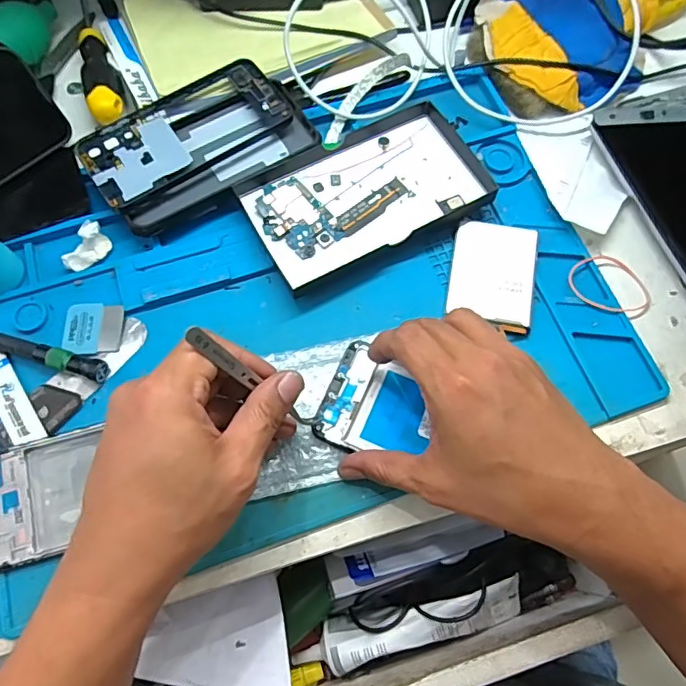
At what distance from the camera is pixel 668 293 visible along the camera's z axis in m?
0.401

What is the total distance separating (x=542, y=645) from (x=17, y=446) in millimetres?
357

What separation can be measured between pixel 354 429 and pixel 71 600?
181 mm

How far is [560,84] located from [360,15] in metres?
0.188

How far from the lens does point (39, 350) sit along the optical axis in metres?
0.367

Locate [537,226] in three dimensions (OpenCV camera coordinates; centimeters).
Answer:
(15.3, -9.2, 41.7)

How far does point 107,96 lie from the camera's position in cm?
43.4

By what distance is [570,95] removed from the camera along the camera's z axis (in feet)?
1.488

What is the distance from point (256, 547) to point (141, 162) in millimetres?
295

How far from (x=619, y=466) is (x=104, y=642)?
25.9 centimetres

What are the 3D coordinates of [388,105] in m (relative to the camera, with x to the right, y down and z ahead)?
(0.039, -0.202, 0.450)

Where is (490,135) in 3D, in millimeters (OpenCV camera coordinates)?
(126, -176, 450)

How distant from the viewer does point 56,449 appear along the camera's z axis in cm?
34.3

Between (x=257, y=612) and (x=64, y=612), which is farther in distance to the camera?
(x=257, y=612)

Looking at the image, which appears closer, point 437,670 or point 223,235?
point 437,670

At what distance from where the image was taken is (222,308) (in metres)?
0.392

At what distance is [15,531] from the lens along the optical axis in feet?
1.075

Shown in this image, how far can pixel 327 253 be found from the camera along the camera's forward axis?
0.394 meters

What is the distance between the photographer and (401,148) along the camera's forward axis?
0.433m

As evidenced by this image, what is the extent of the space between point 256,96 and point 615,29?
0.321 m

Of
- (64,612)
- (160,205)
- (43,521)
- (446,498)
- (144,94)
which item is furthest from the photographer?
(144,94)

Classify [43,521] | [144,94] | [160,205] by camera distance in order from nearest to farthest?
[43,521], [160,205], [144,94]
